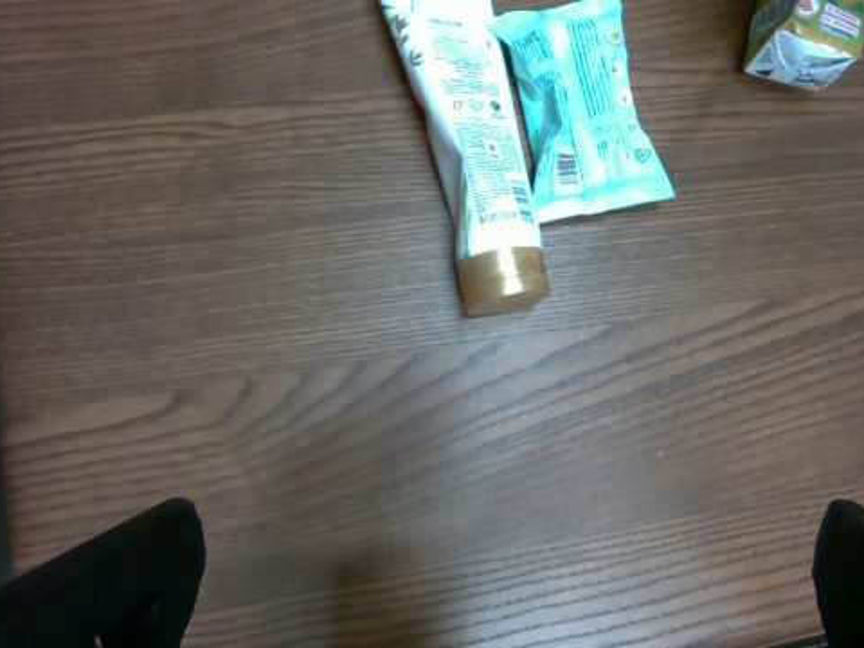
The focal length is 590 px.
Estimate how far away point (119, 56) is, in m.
0.342
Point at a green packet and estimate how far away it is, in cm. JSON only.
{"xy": [807, 33], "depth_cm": 33.2}
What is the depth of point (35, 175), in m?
0.330
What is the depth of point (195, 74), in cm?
34.5
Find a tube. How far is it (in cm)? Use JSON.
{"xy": [447, 44], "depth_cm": 32.9}
